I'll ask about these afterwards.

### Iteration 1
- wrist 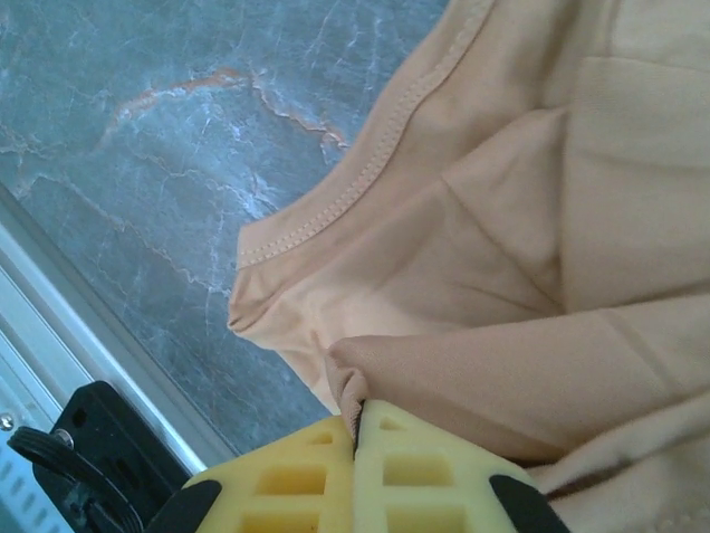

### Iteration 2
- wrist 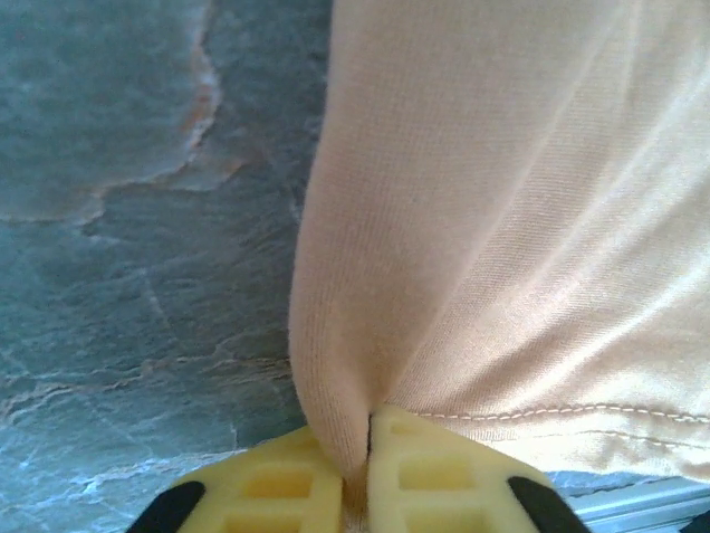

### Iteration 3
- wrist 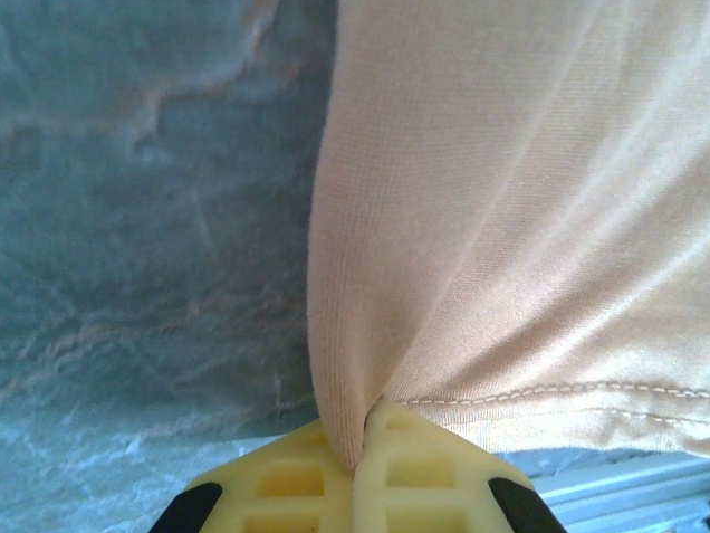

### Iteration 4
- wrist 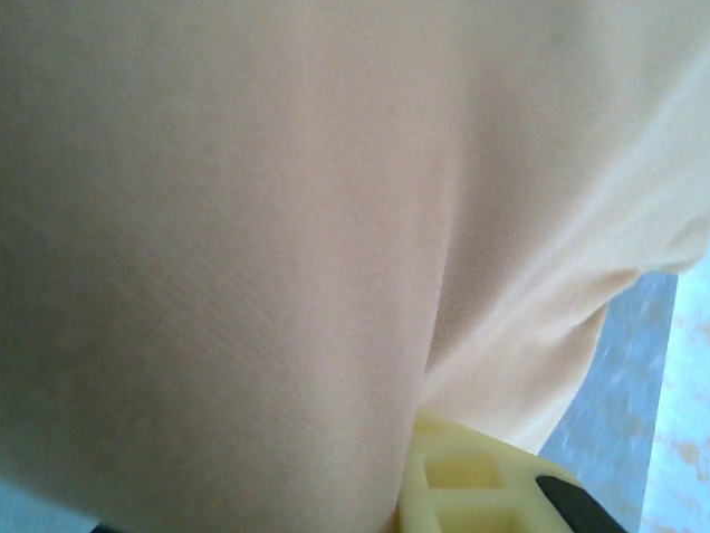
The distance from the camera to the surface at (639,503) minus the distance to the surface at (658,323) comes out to 12.3 cm.
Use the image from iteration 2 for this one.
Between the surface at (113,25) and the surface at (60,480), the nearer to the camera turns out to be the surface at (113,25).
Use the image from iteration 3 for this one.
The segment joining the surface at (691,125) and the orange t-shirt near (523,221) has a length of 3.1 cm.
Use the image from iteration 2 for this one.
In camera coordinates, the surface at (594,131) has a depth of 6.6 cm.
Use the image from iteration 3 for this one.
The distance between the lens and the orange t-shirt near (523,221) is 7.4 cm.
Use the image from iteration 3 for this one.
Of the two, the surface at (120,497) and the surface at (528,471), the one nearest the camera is the surface at (120,497).
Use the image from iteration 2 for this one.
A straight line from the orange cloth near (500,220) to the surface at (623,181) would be 2.3 cm long.
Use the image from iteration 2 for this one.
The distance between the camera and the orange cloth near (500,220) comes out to 7.1 cm.
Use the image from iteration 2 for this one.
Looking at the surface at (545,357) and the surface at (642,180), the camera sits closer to the surface at (642,180).
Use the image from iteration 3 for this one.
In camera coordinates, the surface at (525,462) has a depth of 14.6 cm.
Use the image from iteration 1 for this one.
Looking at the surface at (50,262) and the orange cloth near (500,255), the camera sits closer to the orange cloth near (500,255).
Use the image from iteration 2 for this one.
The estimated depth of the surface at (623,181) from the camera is 7.4 cm.
